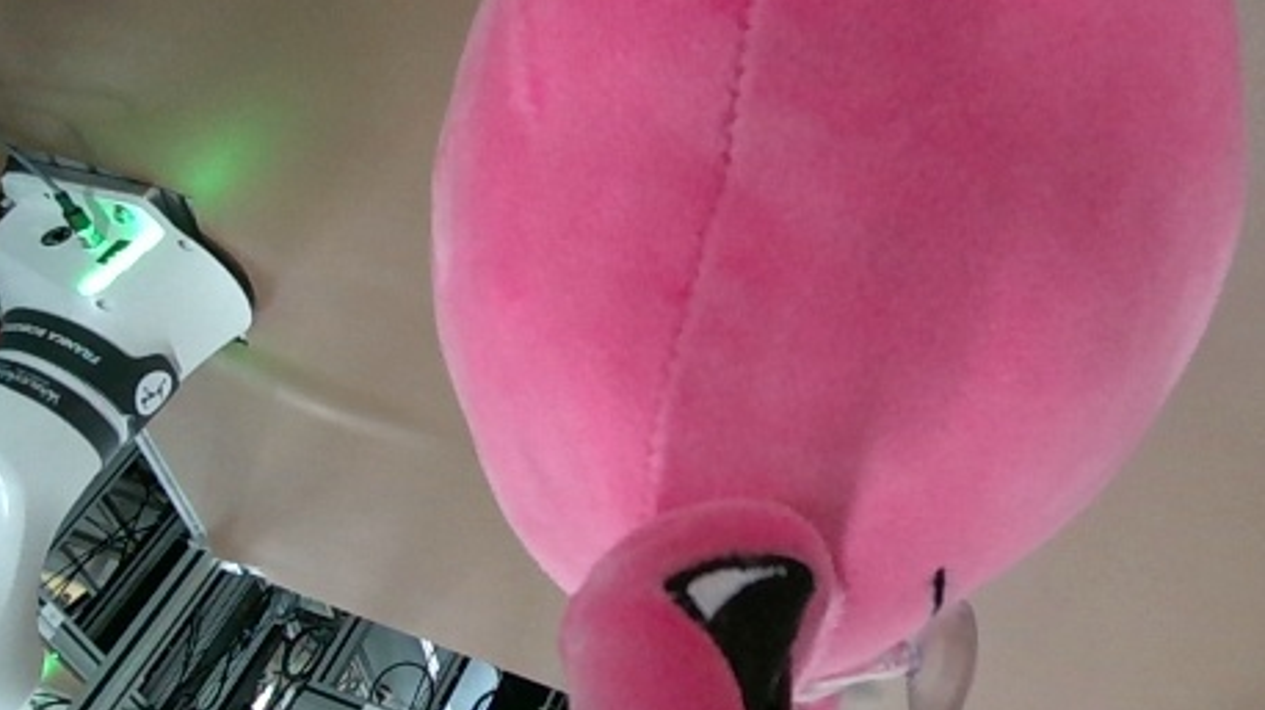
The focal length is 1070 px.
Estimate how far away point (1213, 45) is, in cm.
18.6
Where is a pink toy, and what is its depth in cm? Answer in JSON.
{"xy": [838, 167], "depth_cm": 14.6}
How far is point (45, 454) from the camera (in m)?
0.771
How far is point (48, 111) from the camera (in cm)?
80.8
